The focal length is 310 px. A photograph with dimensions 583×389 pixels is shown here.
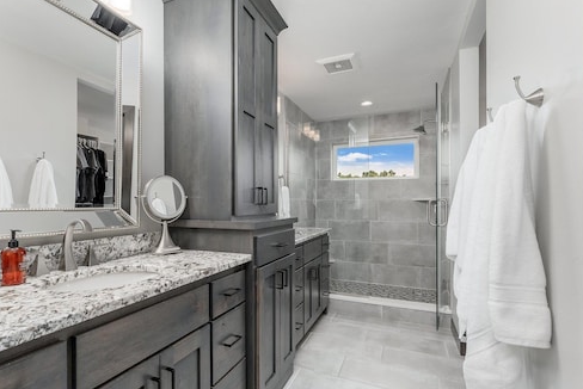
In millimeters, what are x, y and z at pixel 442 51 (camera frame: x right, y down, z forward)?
(1223, -1166, 2675)

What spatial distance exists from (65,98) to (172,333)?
1.09 meters

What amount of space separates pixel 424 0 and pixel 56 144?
220cm

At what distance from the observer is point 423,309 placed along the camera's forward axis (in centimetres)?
313

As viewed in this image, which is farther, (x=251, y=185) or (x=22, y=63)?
(x=251, y=185)

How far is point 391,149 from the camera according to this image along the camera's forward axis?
4.30 m

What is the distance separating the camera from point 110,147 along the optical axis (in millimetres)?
1458

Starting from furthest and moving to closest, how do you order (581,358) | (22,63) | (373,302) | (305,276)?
1. (373,302)
2. (305,276)
3. (22,63)
4. (581,358)

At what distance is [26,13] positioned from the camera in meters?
1.13

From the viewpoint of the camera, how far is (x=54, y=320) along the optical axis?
0.65 meters

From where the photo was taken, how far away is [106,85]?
4.75ft

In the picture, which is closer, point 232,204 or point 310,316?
point 232,204

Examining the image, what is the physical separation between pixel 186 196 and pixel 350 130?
10.5ft

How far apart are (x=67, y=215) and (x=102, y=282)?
33 cm

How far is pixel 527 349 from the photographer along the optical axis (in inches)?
44.3

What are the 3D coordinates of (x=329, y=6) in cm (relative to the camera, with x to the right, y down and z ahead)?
(22, -118, 200)

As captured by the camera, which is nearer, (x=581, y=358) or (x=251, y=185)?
(x=581, y=358)

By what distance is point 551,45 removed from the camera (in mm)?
968

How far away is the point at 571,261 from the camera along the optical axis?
0.87 m

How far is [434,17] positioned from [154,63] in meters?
1.85

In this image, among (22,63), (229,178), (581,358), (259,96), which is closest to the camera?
(581,358)

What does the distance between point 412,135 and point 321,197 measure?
1444 millimetres

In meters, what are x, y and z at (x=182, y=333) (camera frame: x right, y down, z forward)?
(-0.41, 0.51, 1.08)
